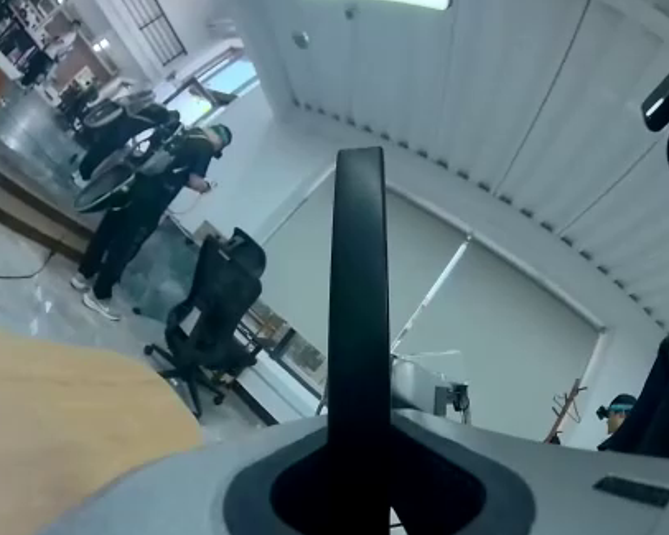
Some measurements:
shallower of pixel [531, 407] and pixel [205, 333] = Pixel [205, 333]
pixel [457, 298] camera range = 7.0 feet
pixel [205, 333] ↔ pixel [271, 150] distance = 8.3 feet
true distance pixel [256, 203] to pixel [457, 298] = 7.7 feet
